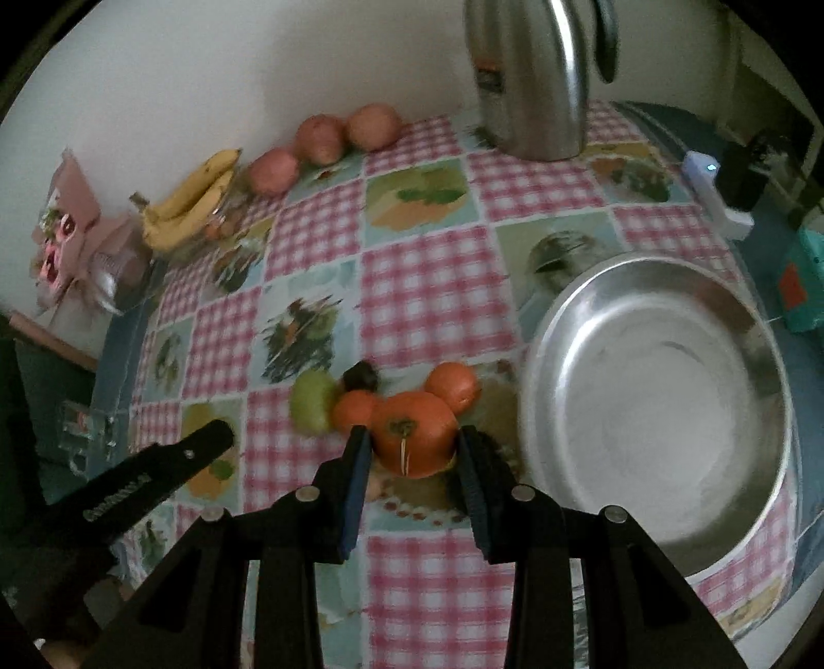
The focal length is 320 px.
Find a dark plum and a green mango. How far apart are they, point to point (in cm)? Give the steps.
Dark plum: pixel (361, 376), depth ≈ 22.3 cm
Green mango: pixel (312, 402), depth ≈ 21.2 cm
Difference in the image plane ≈ 3.8 cm
Depth difference = 22.3 - 21.2 = 1.1 cm
Distance = √(difference in the image plane² + depth difference²) = √(3.8² + 1.1²) = 4.0 cm
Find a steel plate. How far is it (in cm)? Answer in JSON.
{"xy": [654, 402], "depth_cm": 17.3}
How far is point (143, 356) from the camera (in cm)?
37.2
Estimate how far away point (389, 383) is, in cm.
23.7
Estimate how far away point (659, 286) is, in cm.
18.4
